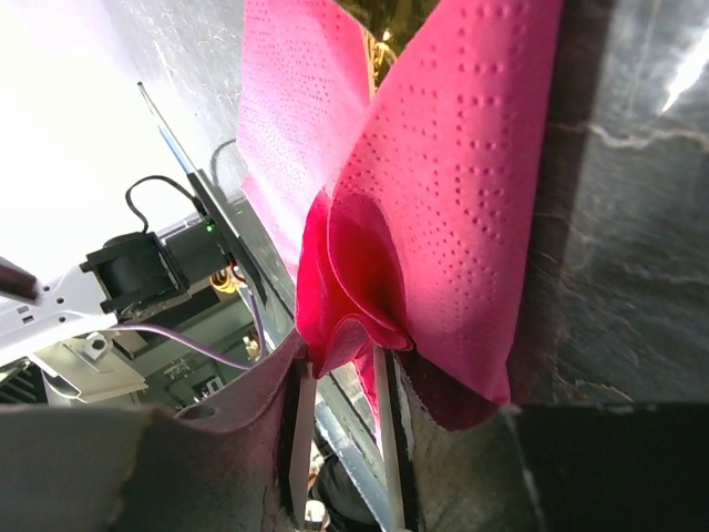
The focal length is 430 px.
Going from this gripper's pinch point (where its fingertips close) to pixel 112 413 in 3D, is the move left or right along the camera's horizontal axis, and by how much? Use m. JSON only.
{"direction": "left", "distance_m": 0.017}

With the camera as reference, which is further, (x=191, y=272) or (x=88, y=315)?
(x=191, y=272)

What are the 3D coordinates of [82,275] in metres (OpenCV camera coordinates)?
(-0.267, 0.008, 0.425)

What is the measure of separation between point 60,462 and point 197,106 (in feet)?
0.910

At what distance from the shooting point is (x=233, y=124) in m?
0.207

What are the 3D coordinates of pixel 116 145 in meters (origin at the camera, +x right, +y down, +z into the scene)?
(-0.382, -0.196, 0.696)

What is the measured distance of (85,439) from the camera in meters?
0.032

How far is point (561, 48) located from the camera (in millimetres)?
46

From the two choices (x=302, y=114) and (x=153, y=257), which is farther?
(x=153, y=257)

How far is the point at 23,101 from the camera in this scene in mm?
582

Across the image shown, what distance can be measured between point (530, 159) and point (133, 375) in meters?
1.307

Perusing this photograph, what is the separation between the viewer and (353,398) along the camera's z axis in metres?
0.308

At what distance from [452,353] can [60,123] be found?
73.5 centimetres

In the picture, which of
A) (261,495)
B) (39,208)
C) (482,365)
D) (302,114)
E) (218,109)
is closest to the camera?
(261,495)

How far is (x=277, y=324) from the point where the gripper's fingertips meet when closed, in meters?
0.355

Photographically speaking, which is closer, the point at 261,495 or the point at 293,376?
the point at 261,495

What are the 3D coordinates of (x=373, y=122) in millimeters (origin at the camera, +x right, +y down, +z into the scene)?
(3, -23, 68)

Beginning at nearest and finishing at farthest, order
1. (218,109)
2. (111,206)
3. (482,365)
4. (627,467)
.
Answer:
(627,467)
(482,365)
(218,109)
(111,206)

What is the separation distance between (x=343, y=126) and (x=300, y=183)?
0.051 m

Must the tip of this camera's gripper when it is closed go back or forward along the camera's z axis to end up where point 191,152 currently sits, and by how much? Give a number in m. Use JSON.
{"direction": "forward", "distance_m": 0.302}

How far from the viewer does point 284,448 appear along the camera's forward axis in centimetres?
7.7

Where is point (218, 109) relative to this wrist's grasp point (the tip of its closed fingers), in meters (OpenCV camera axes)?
(-0.066, -0.100, 0.069)

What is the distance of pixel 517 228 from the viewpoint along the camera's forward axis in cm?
6.1

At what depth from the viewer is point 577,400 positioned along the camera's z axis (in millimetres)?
76

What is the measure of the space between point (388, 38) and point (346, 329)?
0.237 feet

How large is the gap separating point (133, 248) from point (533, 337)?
1.515 feet

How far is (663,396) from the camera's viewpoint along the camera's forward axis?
58 mm
